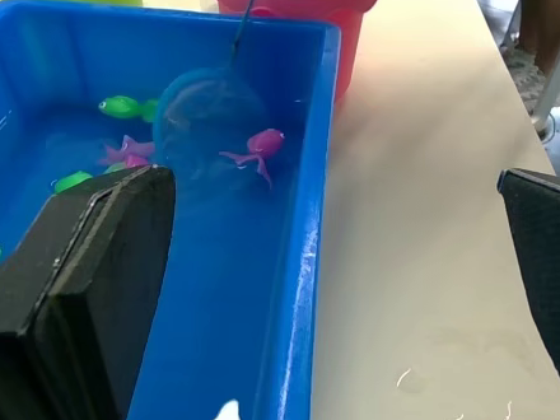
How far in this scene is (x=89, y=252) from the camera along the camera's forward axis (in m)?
0.063

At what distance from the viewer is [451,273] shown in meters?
0.259

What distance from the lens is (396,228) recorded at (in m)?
0.279

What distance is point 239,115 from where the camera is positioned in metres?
0.292

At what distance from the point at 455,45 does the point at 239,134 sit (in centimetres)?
25.5

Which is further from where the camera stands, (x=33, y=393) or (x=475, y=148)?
(x=475, y=148)

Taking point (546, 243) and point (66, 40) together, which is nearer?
point (546, 243)

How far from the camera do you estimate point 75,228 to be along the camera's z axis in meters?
0.067

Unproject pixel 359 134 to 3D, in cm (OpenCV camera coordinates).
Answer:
(5.5, -5.2, 33.9)

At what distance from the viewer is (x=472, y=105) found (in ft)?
1.224

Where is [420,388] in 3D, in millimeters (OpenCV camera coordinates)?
(62, 79, 216)

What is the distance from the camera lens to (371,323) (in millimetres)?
236

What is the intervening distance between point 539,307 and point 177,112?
0.246m

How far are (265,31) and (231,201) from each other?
0.308ft

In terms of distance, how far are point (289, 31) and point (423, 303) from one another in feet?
0.523

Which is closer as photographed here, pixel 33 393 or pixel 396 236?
pixel 33 393

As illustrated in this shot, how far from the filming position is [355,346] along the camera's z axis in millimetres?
228

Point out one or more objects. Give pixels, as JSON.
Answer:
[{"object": "small blue-rimmed round mesh net", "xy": [210, 134]}]
